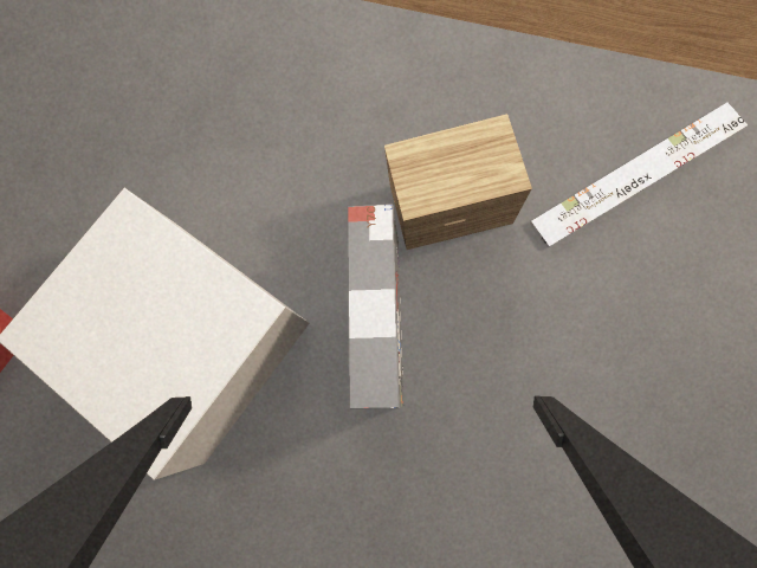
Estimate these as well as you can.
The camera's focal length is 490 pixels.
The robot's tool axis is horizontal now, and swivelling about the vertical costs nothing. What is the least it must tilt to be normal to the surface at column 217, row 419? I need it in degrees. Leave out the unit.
0
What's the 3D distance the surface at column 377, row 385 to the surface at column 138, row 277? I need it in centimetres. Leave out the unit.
18.1
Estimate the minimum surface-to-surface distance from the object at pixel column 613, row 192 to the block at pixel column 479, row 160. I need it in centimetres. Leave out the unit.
1.4
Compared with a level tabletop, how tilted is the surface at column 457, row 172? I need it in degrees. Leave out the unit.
0
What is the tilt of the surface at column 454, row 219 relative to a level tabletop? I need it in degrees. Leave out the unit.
89
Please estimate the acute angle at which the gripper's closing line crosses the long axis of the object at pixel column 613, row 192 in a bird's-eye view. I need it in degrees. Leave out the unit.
31
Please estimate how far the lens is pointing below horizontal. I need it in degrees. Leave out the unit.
77
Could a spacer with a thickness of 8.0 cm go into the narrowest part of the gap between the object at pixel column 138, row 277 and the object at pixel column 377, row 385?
no
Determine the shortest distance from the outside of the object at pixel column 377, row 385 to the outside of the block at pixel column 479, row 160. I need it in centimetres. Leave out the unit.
0.5
